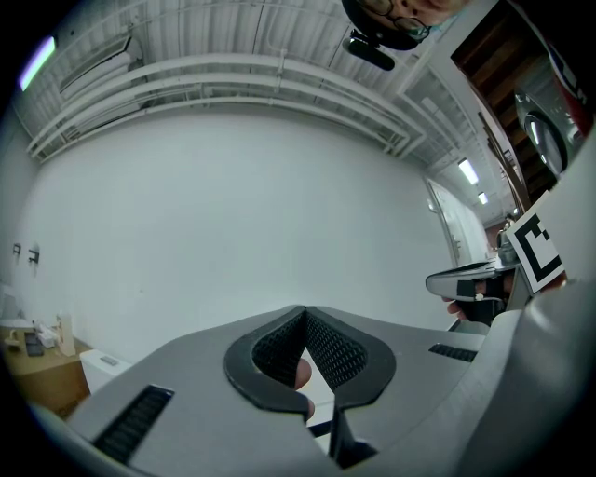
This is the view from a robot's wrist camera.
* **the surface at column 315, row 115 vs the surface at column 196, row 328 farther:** The surface at column 315, row 115.
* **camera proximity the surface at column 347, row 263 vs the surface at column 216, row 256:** The surface at column 216, row 256.
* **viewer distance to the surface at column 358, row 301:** 708 mm.
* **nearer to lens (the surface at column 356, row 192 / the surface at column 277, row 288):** The surface at column 277, row 288.
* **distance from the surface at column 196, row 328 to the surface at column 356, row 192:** 1251 mm.
